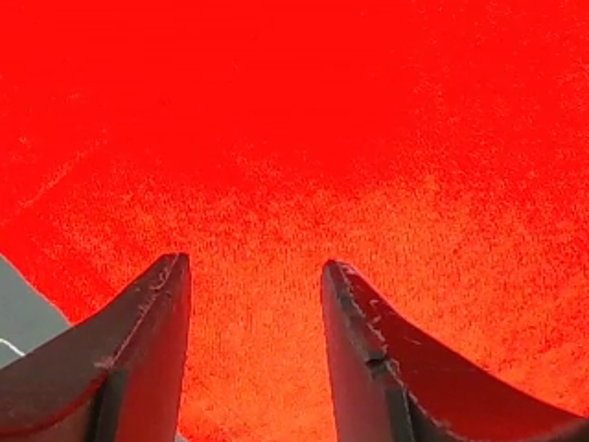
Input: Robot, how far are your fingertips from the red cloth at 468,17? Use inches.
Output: About 2.7 inches.
